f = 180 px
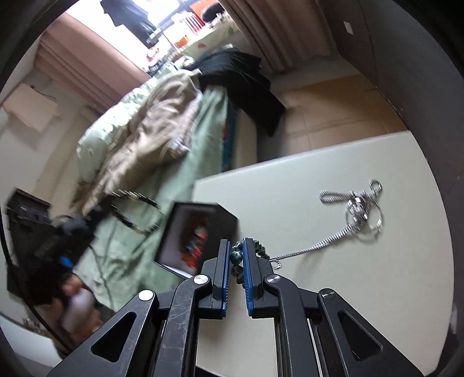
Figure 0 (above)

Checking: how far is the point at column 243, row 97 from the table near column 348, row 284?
85 centimetres
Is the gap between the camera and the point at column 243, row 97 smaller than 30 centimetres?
No
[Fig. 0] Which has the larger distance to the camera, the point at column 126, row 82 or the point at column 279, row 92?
The point at column 126, row 82
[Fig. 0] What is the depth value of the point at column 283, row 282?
7 centimetres
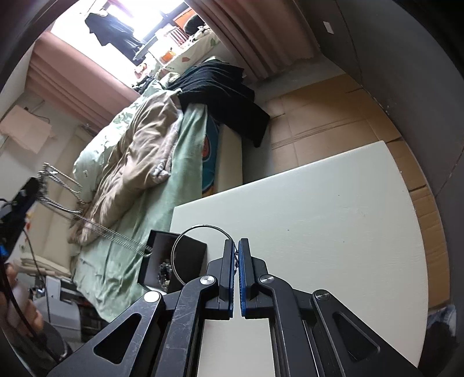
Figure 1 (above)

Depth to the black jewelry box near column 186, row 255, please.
27 centimetres
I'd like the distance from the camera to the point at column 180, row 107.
69 centimetres
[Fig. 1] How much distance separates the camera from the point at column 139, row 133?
64 centimetres
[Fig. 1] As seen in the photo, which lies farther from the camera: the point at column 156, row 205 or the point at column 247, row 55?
The point at column 247, row 55
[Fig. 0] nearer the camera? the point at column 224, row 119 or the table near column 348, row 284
The table near column 348, row 284
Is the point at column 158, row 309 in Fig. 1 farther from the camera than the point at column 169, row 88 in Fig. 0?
No
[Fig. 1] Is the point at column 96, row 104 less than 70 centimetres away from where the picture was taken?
No
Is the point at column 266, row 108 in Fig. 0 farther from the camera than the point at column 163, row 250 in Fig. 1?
Yes
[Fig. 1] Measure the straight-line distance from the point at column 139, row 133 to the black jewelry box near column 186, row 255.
62 centimetres
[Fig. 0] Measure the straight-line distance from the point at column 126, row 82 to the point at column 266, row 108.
159 centimetres
